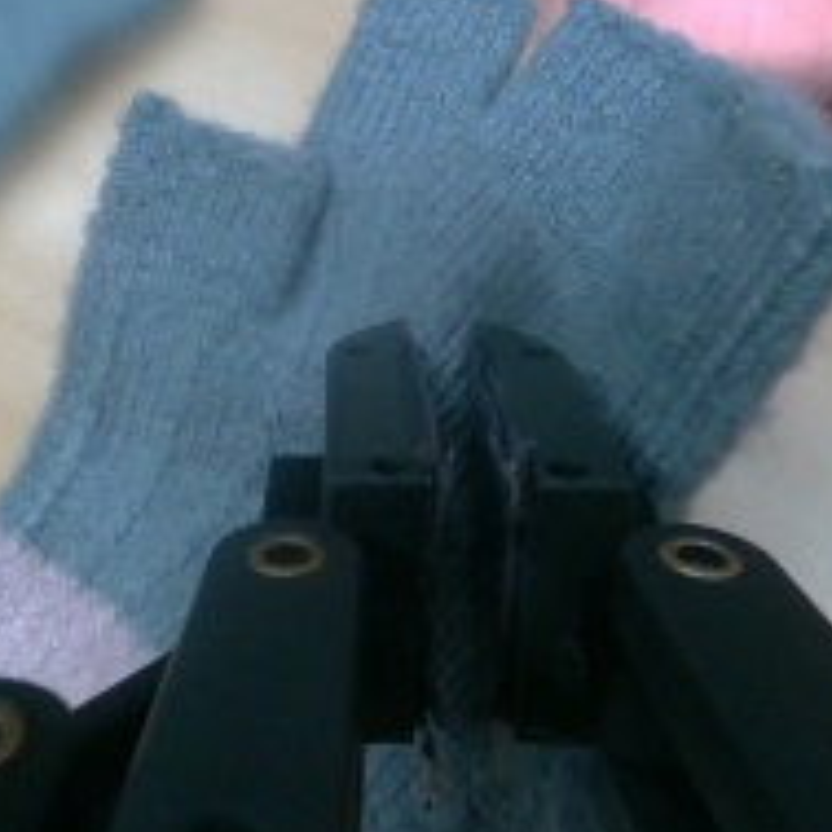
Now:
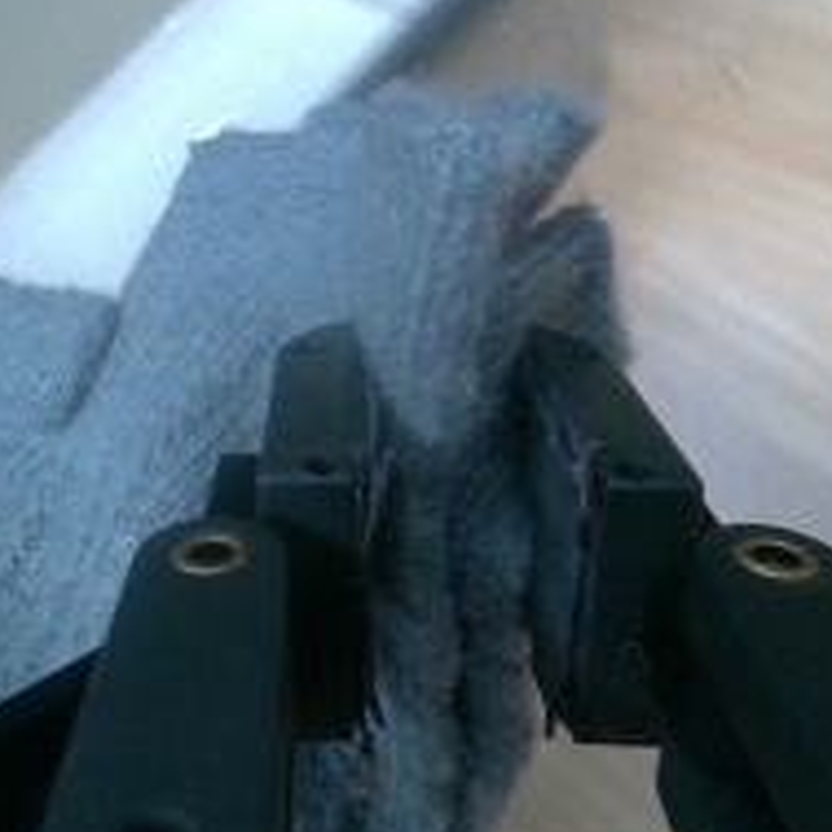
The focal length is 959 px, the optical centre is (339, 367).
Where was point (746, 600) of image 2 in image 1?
on the gripper
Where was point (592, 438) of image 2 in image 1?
on the gripper
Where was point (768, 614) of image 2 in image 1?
on the gripper
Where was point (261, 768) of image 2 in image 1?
on the gripper
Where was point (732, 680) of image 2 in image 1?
on the gripper
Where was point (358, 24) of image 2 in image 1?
out of view
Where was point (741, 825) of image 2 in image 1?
on the gripper
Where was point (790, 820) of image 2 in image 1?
on the gripper
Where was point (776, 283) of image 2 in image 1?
out of view
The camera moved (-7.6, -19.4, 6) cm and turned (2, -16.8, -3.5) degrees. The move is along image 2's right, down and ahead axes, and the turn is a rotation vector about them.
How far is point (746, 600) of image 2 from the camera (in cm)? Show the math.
Same point in image 1: it moves with the camera, so can't triangulate
Depth by eye ≈ 6.6 cm
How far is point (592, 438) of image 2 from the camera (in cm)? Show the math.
Same point in image 1: it moves with the camera, so can't triangulate
Depth by eye ≈ 8.1 cm
